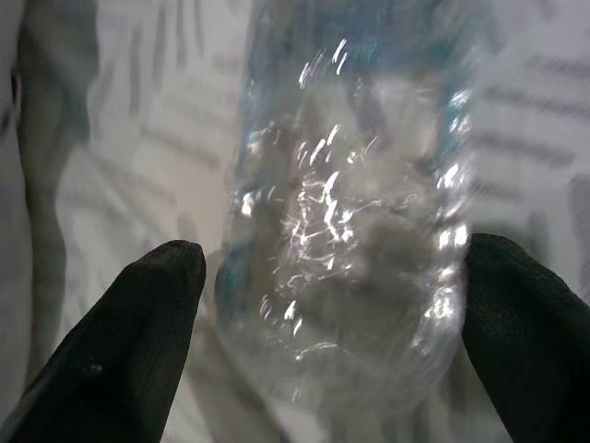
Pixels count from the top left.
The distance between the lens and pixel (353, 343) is 3.7 in.
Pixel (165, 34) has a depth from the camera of 5.4 in.
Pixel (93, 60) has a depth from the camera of 5.6 in.
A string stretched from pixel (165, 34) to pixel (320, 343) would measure 4.8 in.
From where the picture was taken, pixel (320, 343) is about 3.8 in away.
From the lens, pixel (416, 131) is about 4.0 in away.
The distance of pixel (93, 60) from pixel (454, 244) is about 5.6 in.
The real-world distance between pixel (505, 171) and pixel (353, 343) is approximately 2.5 in.
